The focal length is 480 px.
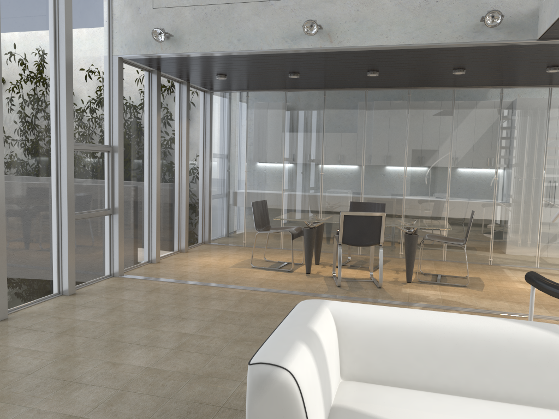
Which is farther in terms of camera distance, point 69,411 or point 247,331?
point 247,331

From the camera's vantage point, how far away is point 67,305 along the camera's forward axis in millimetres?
4799

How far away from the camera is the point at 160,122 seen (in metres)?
7.06

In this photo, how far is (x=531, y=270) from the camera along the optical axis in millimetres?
7136

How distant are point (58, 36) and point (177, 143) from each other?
283 centimetres

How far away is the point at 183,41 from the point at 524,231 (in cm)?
557

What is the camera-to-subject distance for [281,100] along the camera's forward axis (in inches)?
320

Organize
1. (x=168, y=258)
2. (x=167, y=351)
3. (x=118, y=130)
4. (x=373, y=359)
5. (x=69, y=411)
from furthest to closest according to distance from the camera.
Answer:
(x=168, y=258) > (x=118, y=130) > (x=167, y=351) > (x=69, y=411) > (x=373, y=359)

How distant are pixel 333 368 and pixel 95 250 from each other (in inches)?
167

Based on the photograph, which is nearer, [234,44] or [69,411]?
[69,411]

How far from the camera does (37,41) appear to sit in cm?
471

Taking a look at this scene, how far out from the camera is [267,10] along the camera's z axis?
17.3 feet

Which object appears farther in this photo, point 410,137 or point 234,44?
point 410,137

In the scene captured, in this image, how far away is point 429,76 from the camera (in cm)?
652

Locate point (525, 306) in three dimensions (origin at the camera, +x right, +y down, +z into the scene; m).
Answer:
(2.65, 1.05, 5.20)

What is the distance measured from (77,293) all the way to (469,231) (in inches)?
182

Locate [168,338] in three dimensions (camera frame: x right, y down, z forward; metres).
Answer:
(-0.91, 1.06, 3.98)

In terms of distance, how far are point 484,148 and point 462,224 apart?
1208 millimetres

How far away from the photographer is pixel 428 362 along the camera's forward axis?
2341 mm

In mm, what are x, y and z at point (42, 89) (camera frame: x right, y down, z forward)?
(-2348, -1189, 4803)

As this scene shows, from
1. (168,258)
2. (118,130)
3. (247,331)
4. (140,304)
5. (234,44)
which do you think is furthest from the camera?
(168,258)

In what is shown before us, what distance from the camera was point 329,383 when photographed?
7.11ft

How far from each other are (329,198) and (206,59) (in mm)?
3216
